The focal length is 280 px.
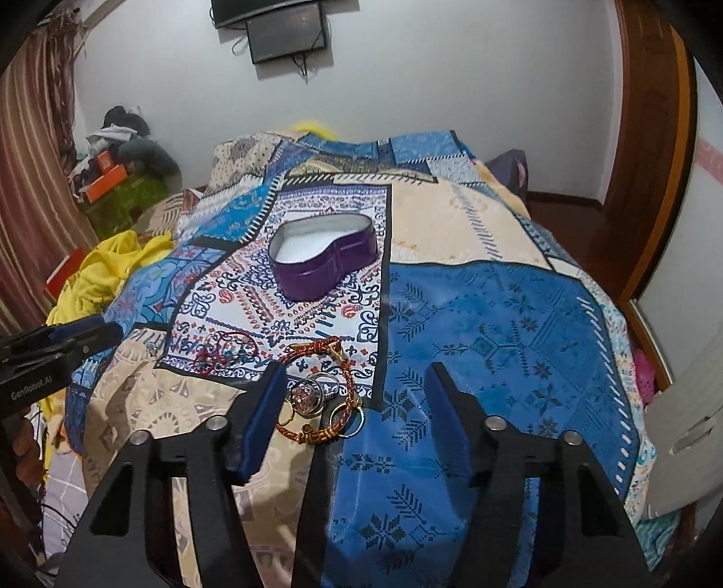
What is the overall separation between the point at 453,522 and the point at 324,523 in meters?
0.064

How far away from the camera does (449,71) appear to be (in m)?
1.037

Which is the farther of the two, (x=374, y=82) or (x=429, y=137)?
(x=374, y=82)

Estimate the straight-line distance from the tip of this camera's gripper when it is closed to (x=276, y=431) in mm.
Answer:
60

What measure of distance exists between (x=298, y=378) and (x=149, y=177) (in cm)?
186.1

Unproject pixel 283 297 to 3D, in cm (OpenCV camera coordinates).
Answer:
(-6.0, -0.1, 23.7)

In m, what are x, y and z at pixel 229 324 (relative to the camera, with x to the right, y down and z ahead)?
(-0.095, 0.019, 0.200)

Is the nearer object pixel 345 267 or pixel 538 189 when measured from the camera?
pixel 345 267

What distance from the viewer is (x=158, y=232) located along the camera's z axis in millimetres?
886

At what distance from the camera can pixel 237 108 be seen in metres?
1.214

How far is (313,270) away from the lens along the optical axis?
0.213 metres

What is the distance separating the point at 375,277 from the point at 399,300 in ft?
0.118

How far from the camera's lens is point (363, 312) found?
0.676 ft

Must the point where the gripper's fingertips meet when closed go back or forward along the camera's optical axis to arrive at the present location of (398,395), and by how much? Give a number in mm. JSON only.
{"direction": "forward", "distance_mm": 26}

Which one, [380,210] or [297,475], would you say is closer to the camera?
[297,475]

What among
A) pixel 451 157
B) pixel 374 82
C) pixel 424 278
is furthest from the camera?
pixel 374 82

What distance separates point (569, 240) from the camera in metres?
1.251

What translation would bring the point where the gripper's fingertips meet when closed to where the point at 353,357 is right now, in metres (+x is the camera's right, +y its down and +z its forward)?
(-0.001, 0.001, 0.049)

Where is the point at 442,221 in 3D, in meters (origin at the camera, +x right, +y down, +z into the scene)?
(0.104, -0.090, 0.303)

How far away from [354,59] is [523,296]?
4.907ft

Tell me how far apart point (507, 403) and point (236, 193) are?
2.110 ft

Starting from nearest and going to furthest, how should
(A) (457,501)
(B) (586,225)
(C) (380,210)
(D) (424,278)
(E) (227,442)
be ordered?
(E) (227,442) → (A) (457,501) → (D) (424,278) → (C) (380,210) → (B) (586,225)

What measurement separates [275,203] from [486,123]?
1.491 m

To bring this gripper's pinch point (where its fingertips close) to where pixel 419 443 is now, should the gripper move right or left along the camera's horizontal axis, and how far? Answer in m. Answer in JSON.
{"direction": "right", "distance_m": 0.034}

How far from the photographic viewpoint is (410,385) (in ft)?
0.519

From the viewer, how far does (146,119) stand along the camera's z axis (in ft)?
3.771

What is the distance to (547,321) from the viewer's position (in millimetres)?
168
